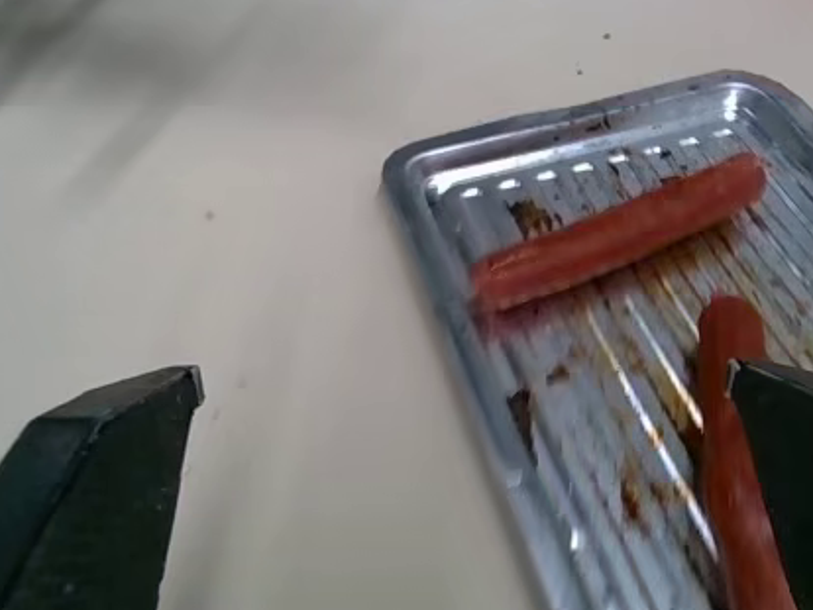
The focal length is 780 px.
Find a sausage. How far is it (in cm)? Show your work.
Location: (613, 230)
Edges: (608, 209), (630, 263)
Apparent span = sqrt((630 - 608)**2 + (263 - 209)**2) = 58 px
Actual span ~ 1.7 cm
Distance = focal length * actual span / apparent span = 780 * 1.7 / 58 = 22.9 cm
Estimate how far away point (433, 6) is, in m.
0.322
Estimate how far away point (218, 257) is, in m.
0.239
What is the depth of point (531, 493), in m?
0.181
